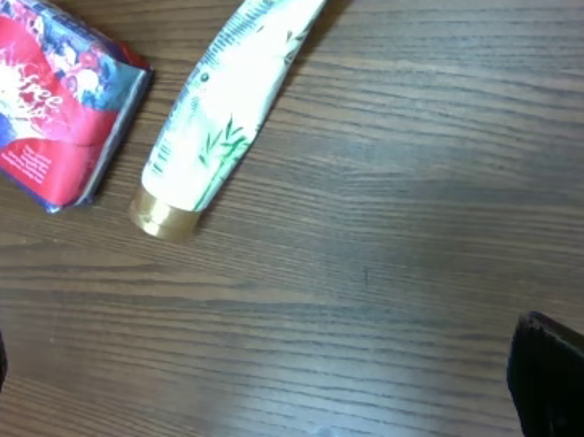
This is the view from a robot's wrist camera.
Question: Would a 20 cm advance of the TCP along its approach vector fall short of the snack pack at <49, 86>? Return a boolean.
Answer: true

Question: Would a 10 cm advance of the TCP along its approach vector fall short of the tube at <234, 83>? Return a boolean.
Answer: true

Question: How far to the side of the end effector does the snack pack at <49, 86> lie in centimeters? No need to be exact.
Answer: 14 cm left or so.

Question: Is the gripper lined up with the tube at <234, 83> to within 2.1 cm? Return a boolean.
Answer: false

